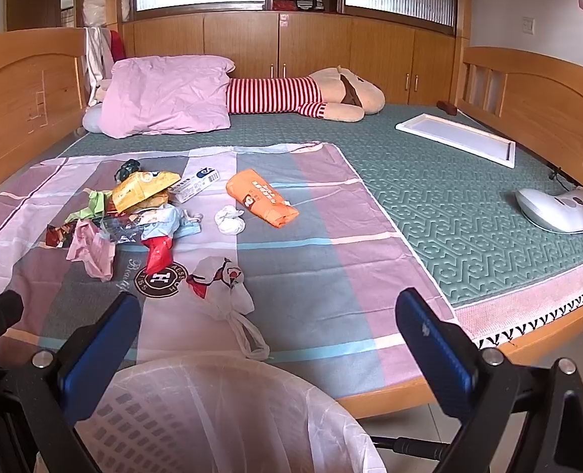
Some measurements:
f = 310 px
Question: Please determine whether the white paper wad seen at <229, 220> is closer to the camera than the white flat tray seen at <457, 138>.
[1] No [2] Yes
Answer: [2] Yes

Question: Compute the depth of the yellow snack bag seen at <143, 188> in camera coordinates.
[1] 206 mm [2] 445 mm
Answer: [2] 445 mm

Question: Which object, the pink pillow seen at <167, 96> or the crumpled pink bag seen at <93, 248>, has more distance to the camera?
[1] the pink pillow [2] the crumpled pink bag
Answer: [1] the pink pillow

